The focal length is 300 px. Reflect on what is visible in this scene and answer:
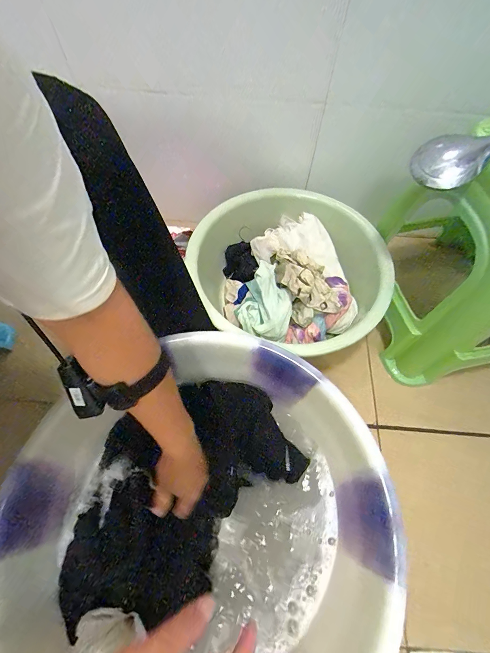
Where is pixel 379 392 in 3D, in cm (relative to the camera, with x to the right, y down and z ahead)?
(26.3, 12.9, 58.8)

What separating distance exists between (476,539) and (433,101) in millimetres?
617

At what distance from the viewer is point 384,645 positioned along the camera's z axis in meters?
0.30

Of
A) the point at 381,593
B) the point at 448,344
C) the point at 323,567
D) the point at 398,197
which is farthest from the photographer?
the point at 398,197

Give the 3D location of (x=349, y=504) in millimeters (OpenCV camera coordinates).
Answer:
(142, 243, 408)

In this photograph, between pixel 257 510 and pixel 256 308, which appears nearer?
pixel 257 510

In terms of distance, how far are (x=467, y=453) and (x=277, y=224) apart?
0.57 meters

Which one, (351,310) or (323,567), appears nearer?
(323,567)

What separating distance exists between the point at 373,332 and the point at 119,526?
1.817 feet

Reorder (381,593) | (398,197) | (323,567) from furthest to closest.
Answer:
(398,197)
(323,567)
(381,593)

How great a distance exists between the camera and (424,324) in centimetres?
51.3

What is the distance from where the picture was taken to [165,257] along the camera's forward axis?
378mm

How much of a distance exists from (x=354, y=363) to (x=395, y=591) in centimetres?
35.0

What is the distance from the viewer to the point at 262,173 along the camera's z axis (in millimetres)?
742

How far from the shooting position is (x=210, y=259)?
68.4cm

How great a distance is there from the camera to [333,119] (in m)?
0.50

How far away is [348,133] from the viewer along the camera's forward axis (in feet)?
1.64

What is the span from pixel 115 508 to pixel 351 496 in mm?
343

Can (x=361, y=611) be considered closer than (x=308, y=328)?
Yes

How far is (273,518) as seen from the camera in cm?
44.3

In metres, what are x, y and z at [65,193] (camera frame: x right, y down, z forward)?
(-0.128, -0.094, 0.214)

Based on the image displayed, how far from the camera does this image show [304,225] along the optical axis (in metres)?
0.62

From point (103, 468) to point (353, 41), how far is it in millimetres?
642
